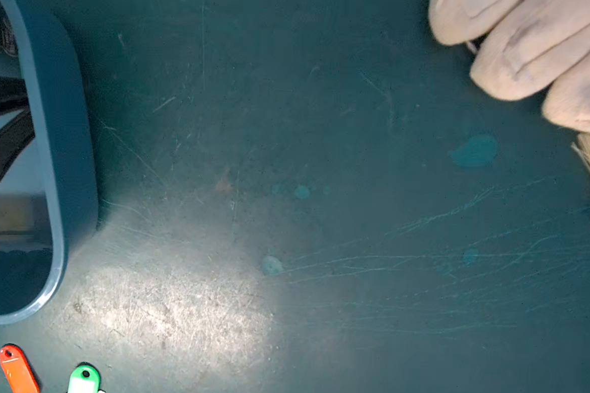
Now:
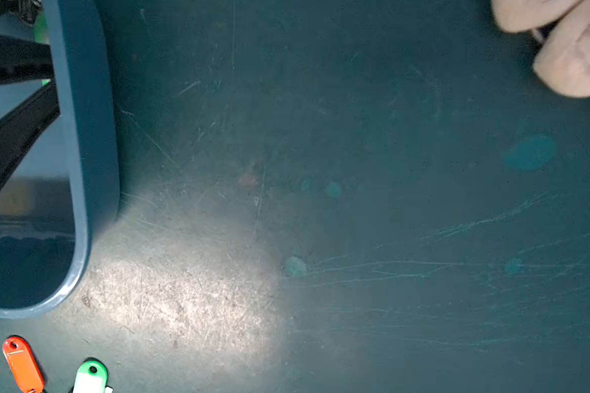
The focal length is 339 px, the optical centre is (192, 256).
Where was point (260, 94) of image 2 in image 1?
[229, 107]
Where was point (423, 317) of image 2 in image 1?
[392, 308]
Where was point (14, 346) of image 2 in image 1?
[9, 355]
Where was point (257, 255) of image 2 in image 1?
[235, 256]
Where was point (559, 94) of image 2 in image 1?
[495, 98]
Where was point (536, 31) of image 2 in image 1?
[470, 43]
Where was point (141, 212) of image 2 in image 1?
[125, 220]
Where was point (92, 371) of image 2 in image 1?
[85, 375]
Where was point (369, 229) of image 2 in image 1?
[337, 227]
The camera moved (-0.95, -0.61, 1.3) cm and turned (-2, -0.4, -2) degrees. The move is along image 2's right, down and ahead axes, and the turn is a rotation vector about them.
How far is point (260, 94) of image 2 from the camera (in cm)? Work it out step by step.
Match in image 1: (229, 107)
Lens distortion: small, but non-square pixels can throw off triangulation
Depth ≈ 17.1 cm
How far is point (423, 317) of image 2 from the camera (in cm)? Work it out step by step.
Match in image 1: (392, 308)
Lens distortion: small
Without the rotation = (392, 308) rotated by (2, 0.4, 2) degrees = (392, 303)
Shift in x = 392 − 423 = -31 px
Pixels from centre = 392 − 192 = 200 px
Depth = (focal length × move right − pixels from centre × move ahead) ÷ shift = (339 × (-0.95) − 200 × 1.3) ÷ (-31) = (-322.05 − 260) ÷ (-31) = -582.05 ÷ (-31) = 18.8 cm
